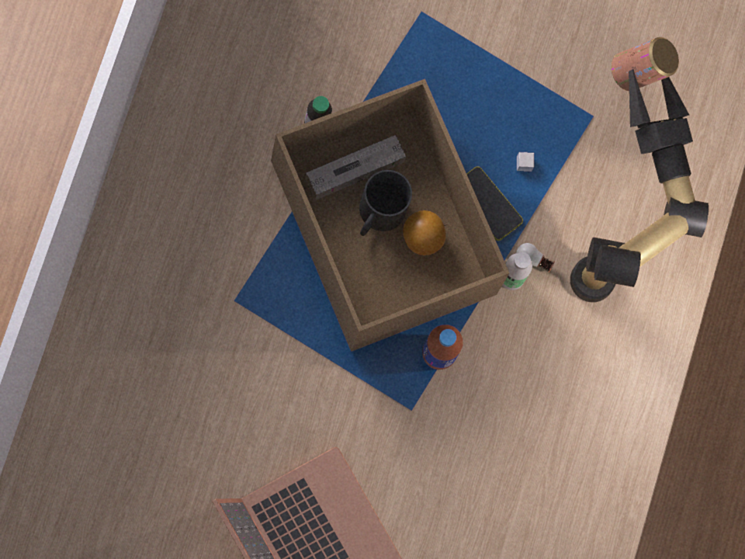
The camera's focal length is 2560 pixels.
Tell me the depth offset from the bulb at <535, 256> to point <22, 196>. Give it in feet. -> 2.6
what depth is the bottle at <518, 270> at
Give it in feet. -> 15.6
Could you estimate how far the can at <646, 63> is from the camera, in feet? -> 15.2
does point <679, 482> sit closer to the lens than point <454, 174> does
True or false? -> False.
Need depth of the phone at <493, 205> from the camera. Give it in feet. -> 16.0
